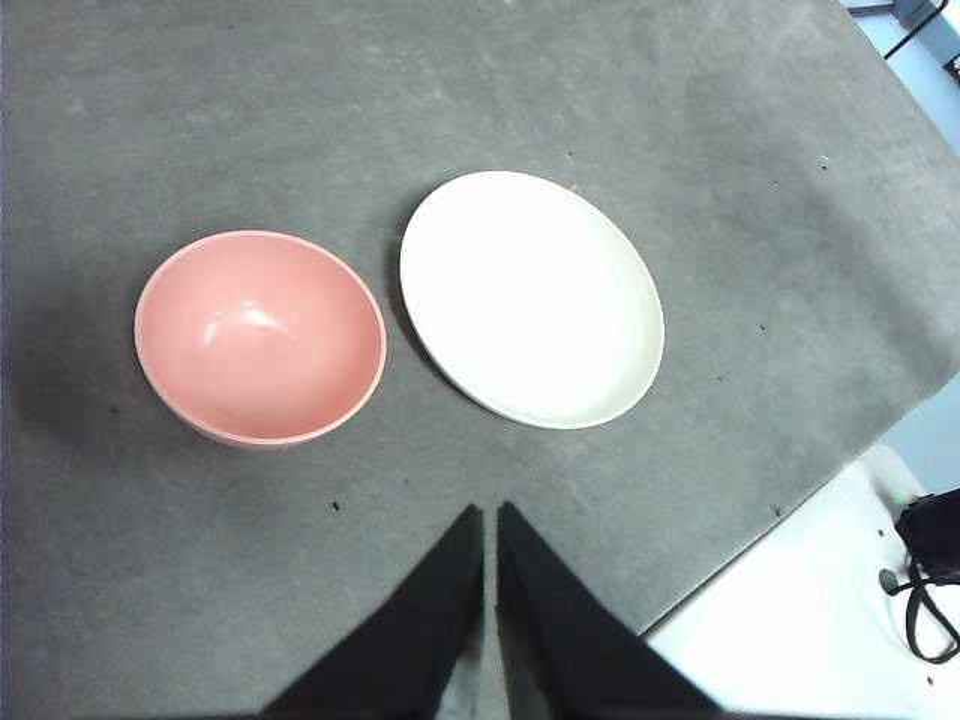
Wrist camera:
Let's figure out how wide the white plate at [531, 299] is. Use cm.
Roughly 20.0 centimetres
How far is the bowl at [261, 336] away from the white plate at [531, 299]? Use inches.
Roughly 7.4 inches
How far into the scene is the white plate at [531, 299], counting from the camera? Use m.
Roughly 0.488 metres
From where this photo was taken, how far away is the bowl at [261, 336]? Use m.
Roughly 0.399 metres
